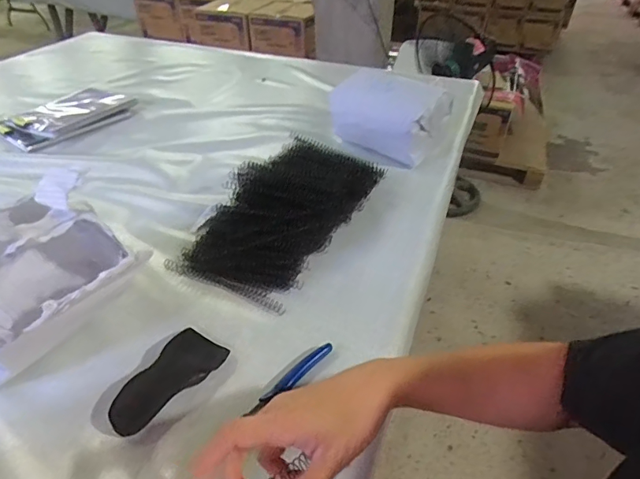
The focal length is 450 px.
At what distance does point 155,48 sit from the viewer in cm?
133.9

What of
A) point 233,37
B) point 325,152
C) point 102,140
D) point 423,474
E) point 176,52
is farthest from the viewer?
point 233,37

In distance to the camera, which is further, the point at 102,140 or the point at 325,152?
the point at 102,140

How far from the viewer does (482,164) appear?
223.9cm

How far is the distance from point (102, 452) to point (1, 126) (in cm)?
72.0

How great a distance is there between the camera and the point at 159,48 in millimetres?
1335

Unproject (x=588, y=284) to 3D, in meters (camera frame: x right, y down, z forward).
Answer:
(1.002, 0.169, 1.670)

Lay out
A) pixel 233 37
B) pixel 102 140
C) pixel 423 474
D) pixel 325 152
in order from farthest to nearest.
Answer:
pixel 233 37 → pixel 423 474 → pixel 102 140 → pixel 325 152

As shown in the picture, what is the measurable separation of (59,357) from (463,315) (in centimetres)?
134.6

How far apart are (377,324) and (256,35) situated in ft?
6.026

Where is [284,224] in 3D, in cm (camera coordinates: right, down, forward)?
(-4.5, -1.9, 57.3)

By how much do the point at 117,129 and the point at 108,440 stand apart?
67.4 centimetres

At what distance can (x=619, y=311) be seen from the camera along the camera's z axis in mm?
1573

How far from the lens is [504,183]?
2.216m

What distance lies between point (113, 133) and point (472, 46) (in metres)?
1.206

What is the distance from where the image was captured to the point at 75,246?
0.553 meters

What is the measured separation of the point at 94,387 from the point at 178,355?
83mm

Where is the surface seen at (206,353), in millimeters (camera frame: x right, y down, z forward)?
(-117, 118, 464)

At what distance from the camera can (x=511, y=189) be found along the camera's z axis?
86.21 inches

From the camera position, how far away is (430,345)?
4.802 feet

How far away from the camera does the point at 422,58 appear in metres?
1.702

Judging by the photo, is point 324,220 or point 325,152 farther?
point 325,152

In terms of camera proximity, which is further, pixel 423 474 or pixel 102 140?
pixel 423 474
